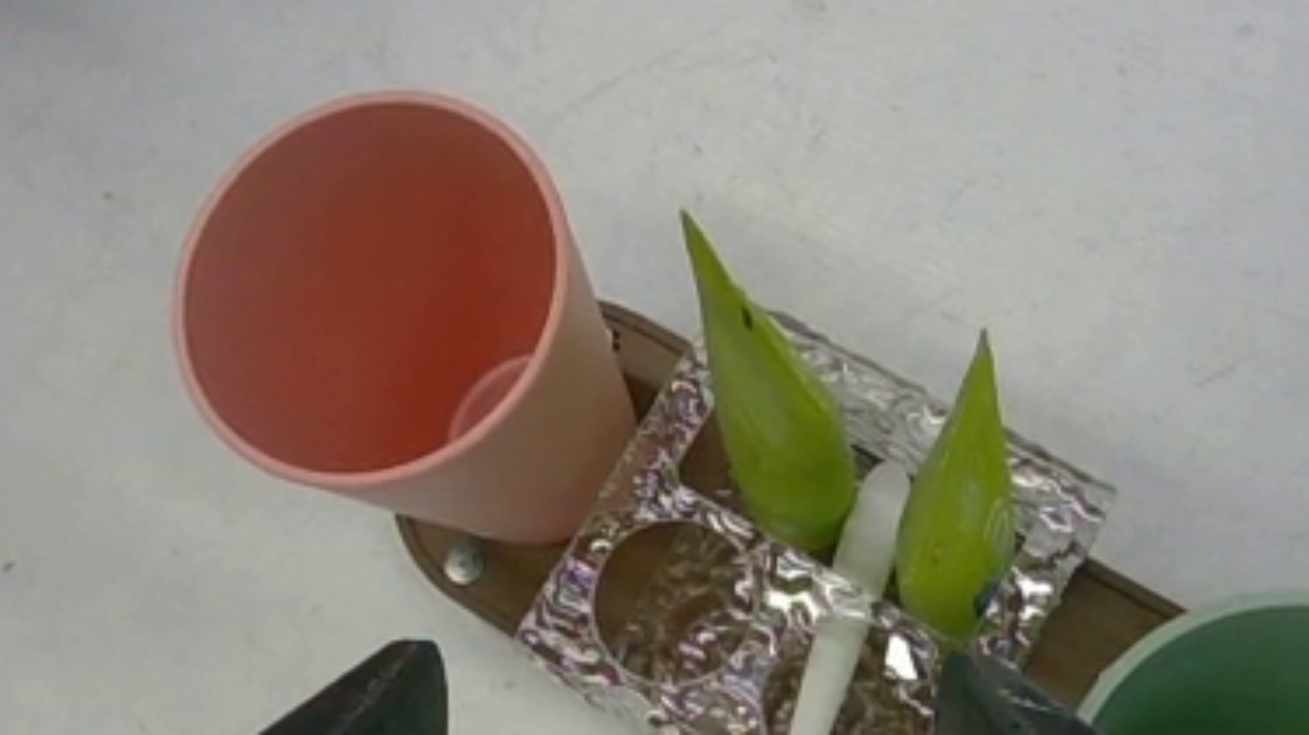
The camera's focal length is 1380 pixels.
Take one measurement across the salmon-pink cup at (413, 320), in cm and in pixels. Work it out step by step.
True span ≈ 8.6 cm
Endpoints: (358, 499), (480, 108)
Span in the image = √((480 - 358)² + (499 - 108)²) = 410 px
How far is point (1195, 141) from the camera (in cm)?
42.1
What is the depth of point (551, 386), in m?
0.28
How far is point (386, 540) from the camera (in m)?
0.44
